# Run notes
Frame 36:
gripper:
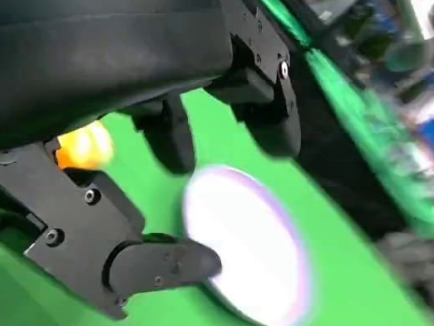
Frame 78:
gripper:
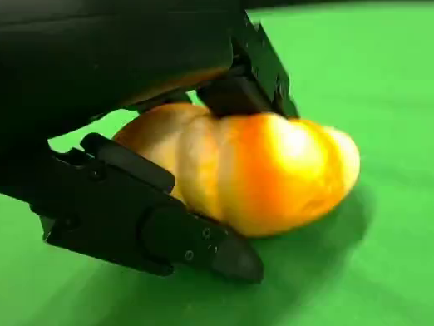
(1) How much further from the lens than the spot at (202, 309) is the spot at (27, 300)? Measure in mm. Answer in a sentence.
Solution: From the camera, the spot at (27, 300) is more distant than the spot at (202, 309) by 26 mm.
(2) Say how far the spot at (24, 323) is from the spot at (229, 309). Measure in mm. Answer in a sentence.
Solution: The Euclidean distance from the spot at (24, 323) to the spot at (229, 309) measures 80 mm.
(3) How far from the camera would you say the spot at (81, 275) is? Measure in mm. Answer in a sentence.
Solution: The camera sees the spot at (81, 275) at a depth of 143 mm.
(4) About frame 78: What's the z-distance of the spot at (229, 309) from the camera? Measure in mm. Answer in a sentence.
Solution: The z-distance from the camera to the spot at (229, 309) is 110 mm.
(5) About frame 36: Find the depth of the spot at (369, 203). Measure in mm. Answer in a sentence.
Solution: The range from the camera to the spot at (369, 203) is 983 mm.
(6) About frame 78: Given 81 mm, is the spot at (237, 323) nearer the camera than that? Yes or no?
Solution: No.
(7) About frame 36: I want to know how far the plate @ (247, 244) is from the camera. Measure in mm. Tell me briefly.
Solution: The depth of the plate @ (247, 244) is 382 mm.
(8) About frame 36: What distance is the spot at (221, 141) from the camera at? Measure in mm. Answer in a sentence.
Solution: Measured from the camera, the spot at (221, 141) is 489 mm away.
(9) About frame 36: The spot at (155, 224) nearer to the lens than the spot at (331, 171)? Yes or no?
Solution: Yes.
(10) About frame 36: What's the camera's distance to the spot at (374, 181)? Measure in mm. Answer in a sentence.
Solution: The range from the camera to the spot at (374, 181) is 954 mm.
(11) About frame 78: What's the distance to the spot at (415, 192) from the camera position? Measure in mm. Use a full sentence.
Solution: The distance between the camera and the spot at (415, 192) comes out to 122 mm.
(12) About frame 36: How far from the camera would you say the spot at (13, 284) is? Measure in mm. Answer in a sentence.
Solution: The camera is separated from the spot at (13, 284) by 209 mm.
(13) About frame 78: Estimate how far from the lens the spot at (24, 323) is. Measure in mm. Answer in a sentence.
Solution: From the lens, the spot at (24, 323) is about 129 mm away.
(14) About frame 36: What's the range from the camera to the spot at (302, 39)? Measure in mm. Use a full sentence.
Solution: The distance between the camera and the spot at (302, 39) comes out to 960 mm.
